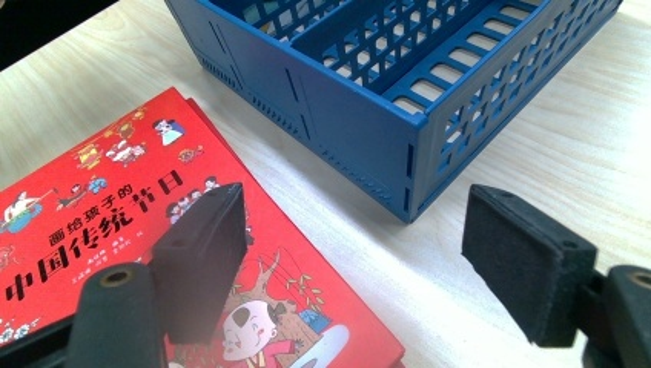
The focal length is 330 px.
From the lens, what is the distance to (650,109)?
0.216 meters

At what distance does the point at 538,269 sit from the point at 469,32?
0.264m

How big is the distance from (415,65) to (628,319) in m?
0.246

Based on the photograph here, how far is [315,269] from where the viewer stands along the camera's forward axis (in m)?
0.156

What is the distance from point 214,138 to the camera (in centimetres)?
21.8

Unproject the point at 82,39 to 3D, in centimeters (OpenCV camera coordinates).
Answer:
(-28.9, -17.2, 39.5)

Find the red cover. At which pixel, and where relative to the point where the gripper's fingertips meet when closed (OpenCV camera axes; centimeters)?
(92, 223), offset (-14.7, 1.7, 8.5)

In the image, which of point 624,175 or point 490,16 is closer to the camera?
point 624,175

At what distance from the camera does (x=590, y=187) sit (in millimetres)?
194

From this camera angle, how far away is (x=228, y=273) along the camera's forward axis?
8.4 centimetres

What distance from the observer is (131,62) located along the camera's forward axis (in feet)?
1.138

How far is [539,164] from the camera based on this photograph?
0.208m

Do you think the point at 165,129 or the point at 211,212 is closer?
the point at 211,212

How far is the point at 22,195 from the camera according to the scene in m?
0.223

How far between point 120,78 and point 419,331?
1.164 ft

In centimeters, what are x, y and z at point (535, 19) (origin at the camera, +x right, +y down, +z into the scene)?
(10.0, -7.8, 15.7)

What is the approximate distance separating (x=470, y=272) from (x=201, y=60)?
273 millimetres

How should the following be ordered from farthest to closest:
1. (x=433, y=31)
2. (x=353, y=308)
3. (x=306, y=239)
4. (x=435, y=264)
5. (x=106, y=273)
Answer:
(x=433, y=31)
(x=435, y=264)
(x=306, y=239)
(x=353, y=308)
(x=106, y=273)
